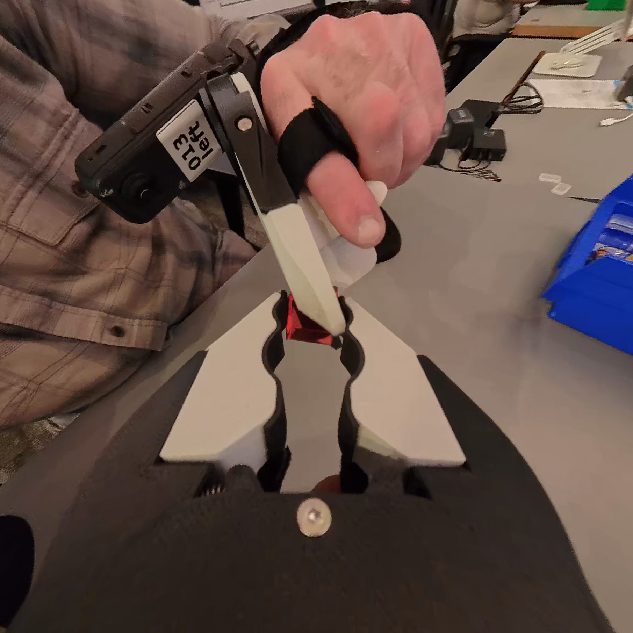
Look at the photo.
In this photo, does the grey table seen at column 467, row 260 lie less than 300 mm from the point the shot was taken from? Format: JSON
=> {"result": false}
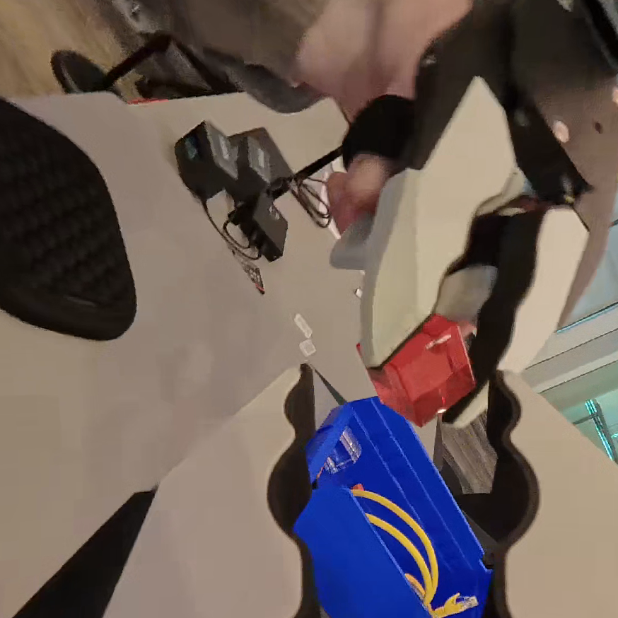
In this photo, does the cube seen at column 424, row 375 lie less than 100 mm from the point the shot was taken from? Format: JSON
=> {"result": false}
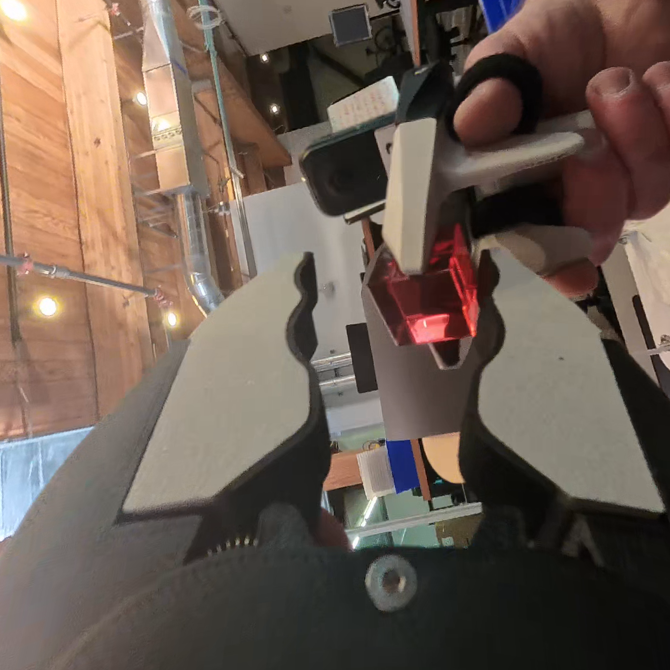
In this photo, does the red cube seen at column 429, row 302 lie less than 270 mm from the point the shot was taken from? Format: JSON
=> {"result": true}
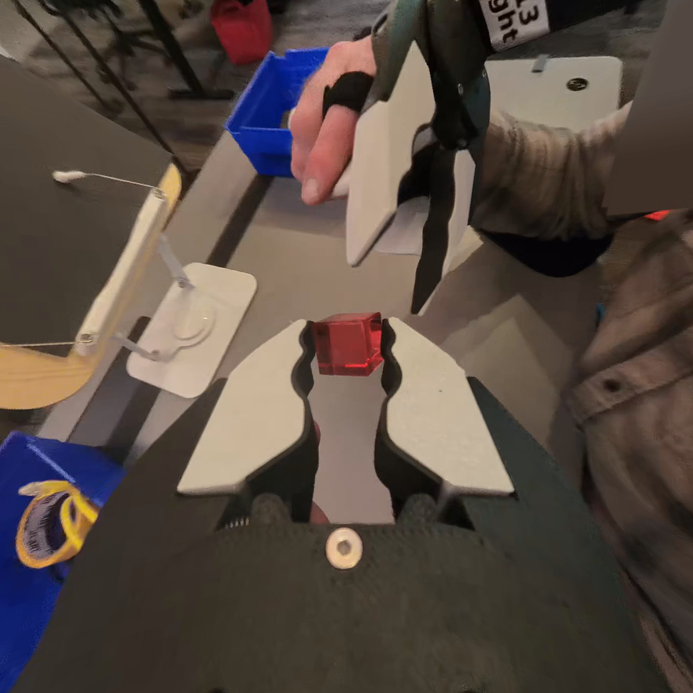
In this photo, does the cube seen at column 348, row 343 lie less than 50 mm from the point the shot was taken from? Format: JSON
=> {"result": false}
